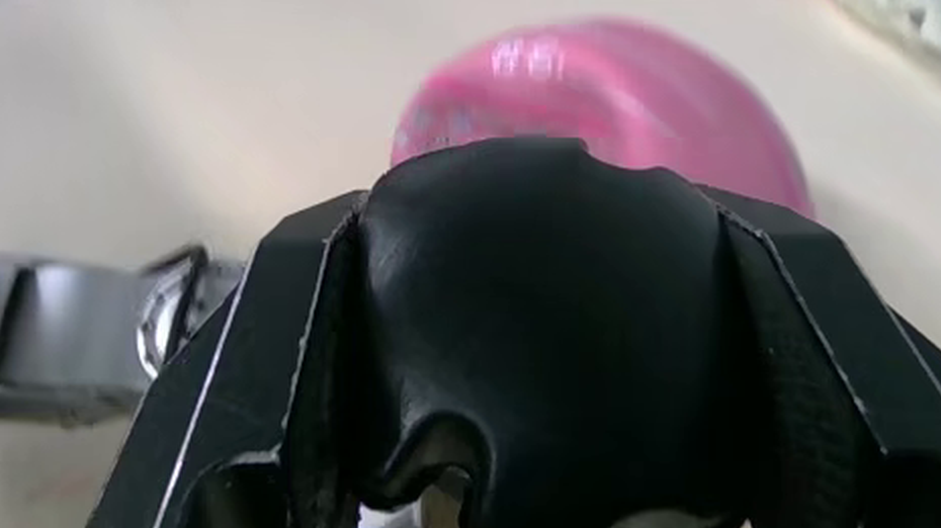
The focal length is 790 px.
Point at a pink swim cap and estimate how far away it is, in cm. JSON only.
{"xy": [644, 98], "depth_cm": 27.8}
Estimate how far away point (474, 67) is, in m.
0.320
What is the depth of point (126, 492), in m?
0.056
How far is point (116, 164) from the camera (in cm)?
52.3
